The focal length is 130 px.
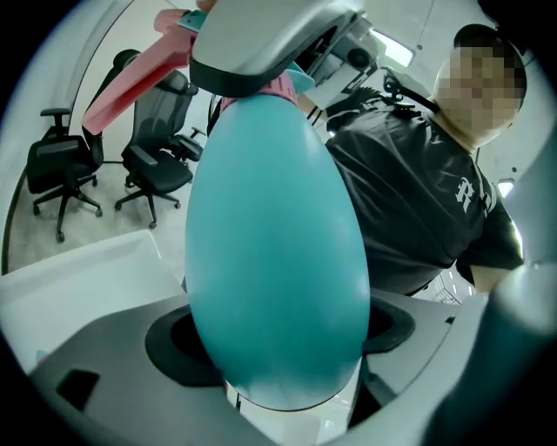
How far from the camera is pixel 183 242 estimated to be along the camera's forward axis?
3.741ft

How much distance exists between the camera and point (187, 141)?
1.055 meters

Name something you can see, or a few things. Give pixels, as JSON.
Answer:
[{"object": "egg-shaped teal spray bottle", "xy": [279, 245]}, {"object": "pink trigger", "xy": [130, 78]}]
